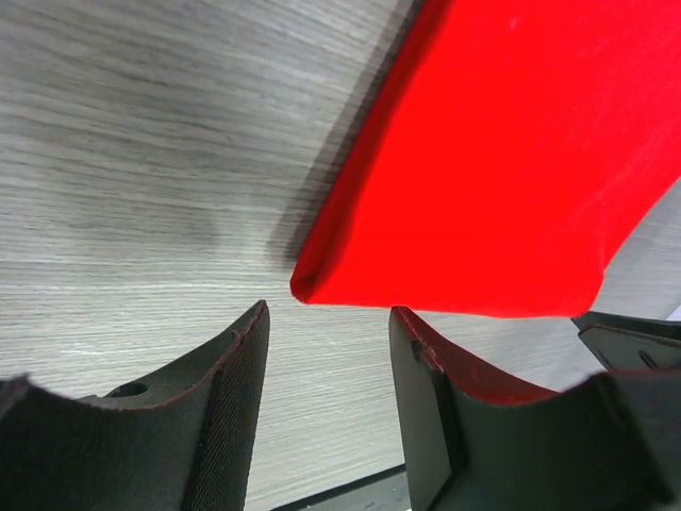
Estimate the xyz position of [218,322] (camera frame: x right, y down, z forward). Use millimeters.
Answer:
(-54, 28, 182)

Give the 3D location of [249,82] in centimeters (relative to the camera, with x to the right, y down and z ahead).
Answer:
(-2.8, -5.4, 12.9)

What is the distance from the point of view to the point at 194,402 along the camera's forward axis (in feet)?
0.215

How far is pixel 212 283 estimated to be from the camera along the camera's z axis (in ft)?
0.551

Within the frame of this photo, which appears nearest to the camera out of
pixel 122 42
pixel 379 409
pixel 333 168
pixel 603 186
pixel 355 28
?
pixel 122 42

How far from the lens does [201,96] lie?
124 millimetres

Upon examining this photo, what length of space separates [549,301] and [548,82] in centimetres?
15.0

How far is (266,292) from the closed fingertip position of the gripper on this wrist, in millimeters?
47

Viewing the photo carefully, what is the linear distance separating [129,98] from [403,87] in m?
0.089

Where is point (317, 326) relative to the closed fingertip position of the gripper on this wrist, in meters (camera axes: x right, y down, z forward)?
(-0.009, 0.017, 0.068)

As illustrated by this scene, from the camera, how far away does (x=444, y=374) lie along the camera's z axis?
3.23 inches

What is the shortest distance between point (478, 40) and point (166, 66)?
10.6cm

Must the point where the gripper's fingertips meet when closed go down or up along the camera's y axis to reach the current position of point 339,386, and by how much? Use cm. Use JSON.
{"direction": "down", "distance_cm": 6.4}

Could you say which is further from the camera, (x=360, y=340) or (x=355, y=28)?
(x=360, y=340)

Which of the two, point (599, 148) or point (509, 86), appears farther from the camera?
point (599, 148)

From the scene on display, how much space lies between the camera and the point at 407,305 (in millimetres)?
211

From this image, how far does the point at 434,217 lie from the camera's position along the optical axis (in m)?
0.190

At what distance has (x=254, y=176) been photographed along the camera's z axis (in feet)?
0.487

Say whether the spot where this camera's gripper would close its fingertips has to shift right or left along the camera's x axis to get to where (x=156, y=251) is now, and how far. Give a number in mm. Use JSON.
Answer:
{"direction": "left", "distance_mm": 62}

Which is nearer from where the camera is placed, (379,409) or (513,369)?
(379,409)

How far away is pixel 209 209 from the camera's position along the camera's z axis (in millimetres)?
147

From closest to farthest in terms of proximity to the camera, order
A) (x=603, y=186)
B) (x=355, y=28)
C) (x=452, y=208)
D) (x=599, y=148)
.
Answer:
(x=355, y=28) < (x=452, y=208) < (x=599, y=148) < (x=603, y=186)

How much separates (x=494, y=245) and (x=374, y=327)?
81mm

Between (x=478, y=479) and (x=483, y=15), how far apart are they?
0.145m

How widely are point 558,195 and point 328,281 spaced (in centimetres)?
13.4

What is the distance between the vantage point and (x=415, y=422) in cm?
10.0

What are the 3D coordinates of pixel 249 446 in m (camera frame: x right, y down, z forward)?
(-0.024, 0.049, 0.109)
